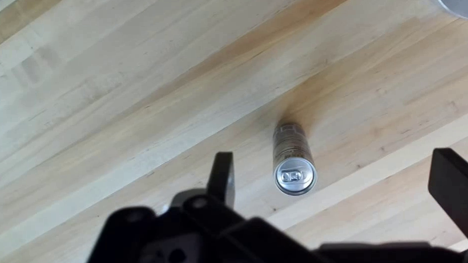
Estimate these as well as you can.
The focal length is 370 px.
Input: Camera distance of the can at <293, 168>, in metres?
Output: Close to 0.426 metres.
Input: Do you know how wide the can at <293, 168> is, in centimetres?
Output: 4.7 centimetres or so.
